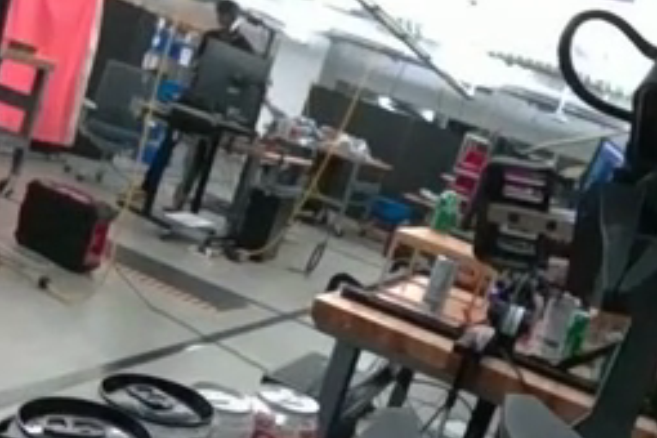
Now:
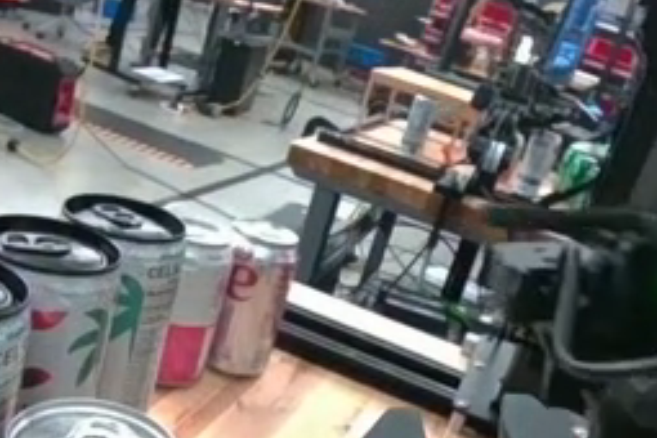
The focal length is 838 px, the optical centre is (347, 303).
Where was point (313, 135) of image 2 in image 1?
[336, 290]
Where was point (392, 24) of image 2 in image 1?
[417, 180]
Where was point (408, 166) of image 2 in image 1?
[428, 324]
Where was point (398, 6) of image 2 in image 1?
[423, 163]
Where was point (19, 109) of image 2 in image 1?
[53, 248]
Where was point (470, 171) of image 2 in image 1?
[489, 332]
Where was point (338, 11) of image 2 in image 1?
[365, 166]
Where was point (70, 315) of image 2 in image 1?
out of view
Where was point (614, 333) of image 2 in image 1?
out of view
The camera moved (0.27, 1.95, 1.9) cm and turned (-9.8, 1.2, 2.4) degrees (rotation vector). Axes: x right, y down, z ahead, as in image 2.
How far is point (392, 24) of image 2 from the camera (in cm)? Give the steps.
Same point in image 1: (417, 180)
Lens distortion: small
Without the rotation = (417, 180) rotated by (9.8, -1.2, -2.4) degrees = (393, 26)
Disparity in y = 26 - 24 = 2 px, too small to triangulate
Depth ≈ 530.6 cm
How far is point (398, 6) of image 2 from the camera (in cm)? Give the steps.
Same point in image 1: (423, 163)
Lens distortion: small
Without the rotation = (423, 163) rotated by (9.8, -1.2, -2.4) degrees = (399, 7)
Disparity in x = 399 - 398 = 1 px, too small to triangulate
Depth ≈ 527.9 cm
